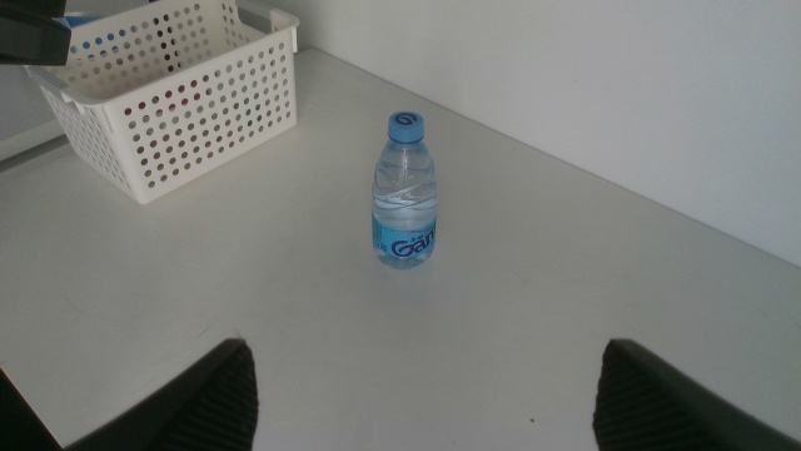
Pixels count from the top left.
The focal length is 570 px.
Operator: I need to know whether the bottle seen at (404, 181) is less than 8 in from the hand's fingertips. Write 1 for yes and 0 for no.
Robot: 0
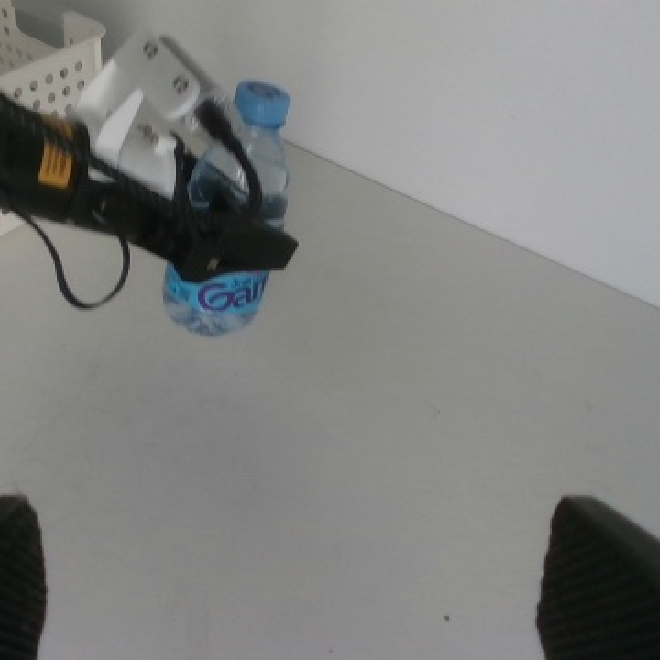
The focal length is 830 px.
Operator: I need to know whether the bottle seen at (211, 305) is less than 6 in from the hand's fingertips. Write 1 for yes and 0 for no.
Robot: 0
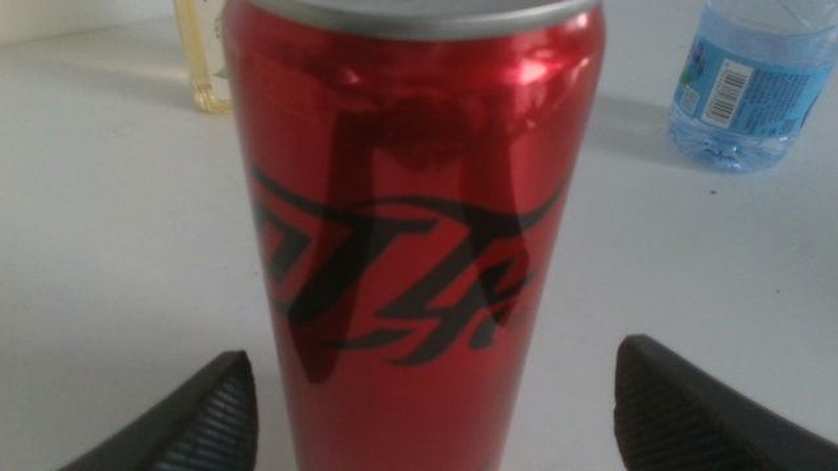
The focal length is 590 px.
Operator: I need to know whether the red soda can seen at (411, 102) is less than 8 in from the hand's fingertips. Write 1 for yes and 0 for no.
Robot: 1
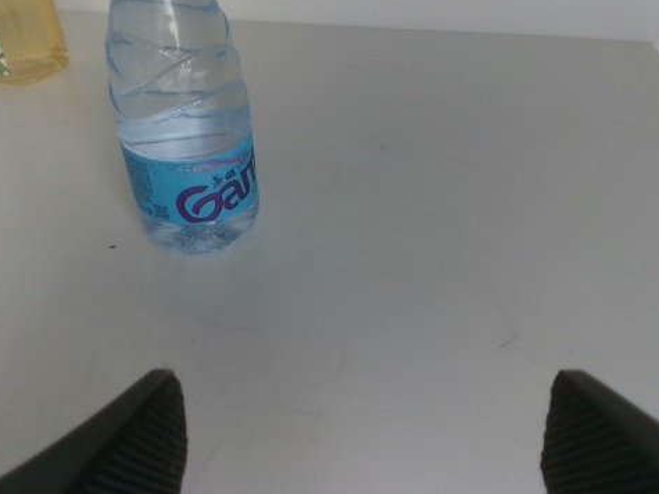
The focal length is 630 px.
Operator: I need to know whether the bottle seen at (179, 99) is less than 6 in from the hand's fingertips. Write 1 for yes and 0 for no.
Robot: 0
